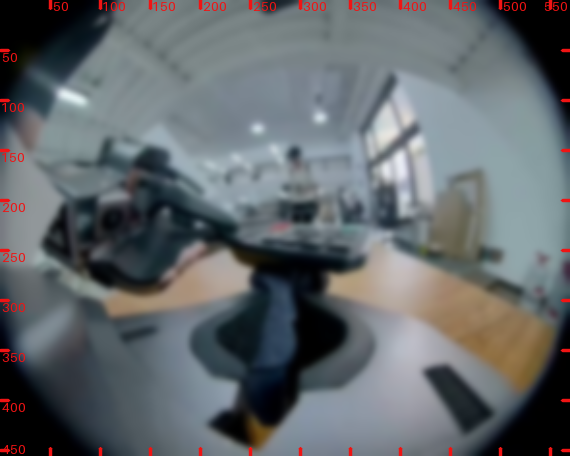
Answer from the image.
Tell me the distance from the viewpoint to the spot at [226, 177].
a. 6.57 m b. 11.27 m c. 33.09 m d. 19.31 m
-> a. 6.57 m
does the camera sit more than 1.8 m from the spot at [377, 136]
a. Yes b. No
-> a. Yes
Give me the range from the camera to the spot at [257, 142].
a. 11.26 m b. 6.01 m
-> b. 6.01 m
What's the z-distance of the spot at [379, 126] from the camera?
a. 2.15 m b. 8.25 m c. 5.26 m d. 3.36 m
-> d. 3.36 m
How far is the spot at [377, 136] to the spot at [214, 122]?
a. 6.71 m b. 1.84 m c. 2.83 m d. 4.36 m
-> a. 6.71 m
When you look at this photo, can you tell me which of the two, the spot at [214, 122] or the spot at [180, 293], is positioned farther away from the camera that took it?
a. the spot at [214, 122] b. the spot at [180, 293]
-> a. the spot at [214, 122]
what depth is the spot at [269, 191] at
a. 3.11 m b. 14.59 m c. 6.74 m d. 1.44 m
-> c. 6.74 m
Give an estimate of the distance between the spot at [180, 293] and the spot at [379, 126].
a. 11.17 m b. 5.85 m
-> b. 5.85 m
